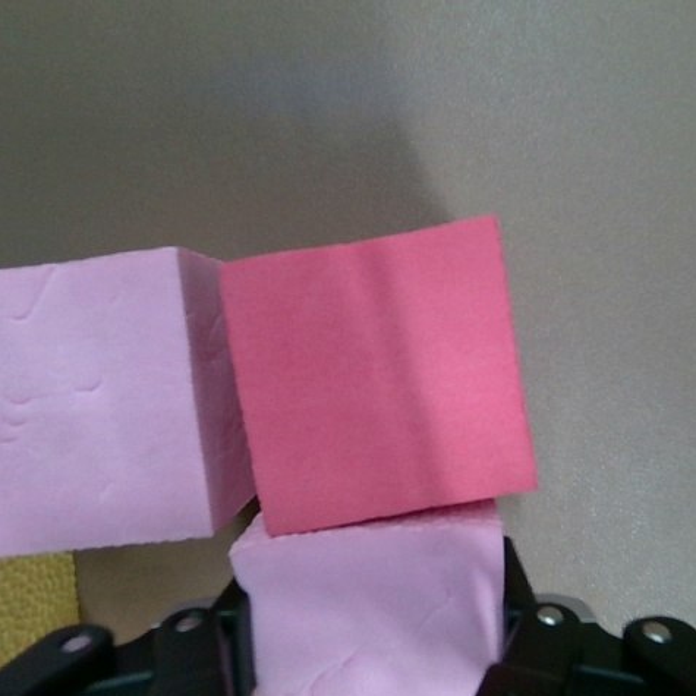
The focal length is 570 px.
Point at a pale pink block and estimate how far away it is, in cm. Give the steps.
Position in the image: (100, 432)
Opposite edges: (77, 261), (105, 544)
Size in the image = sqrt((105 - 77)^2 + (544 - 261)^2) = 284 px
Physical size: about 5.8 cm
Depth = focal length * physical size / size in the image = 570 * 5.8 / 284 = 11.6 cm
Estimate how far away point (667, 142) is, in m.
0.170
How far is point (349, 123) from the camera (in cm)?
17.2
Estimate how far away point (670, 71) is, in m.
0.169
